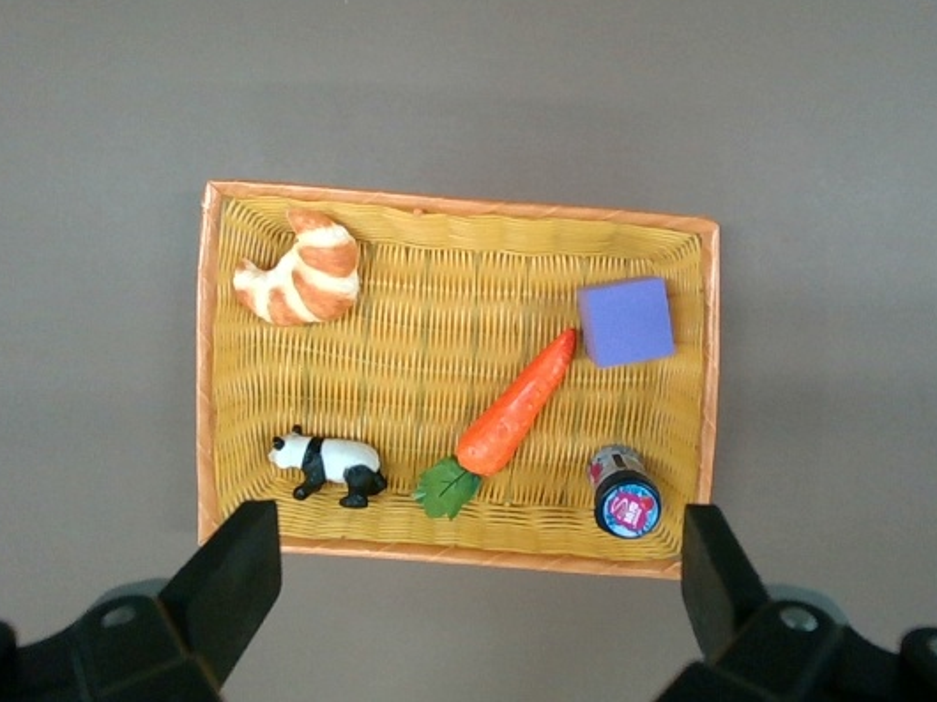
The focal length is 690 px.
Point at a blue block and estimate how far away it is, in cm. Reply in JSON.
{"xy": [626, 317], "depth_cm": 51.9}
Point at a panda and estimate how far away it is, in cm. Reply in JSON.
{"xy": [343, 462], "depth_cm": 55.1}
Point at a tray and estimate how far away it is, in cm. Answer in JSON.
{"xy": [469, 282], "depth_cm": 58.0}
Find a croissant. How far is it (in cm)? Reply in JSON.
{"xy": [312, 285], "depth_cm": 52.8}
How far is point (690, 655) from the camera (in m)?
0.605
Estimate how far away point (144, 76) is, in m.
0.571
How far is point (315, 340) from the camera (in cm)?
57.8
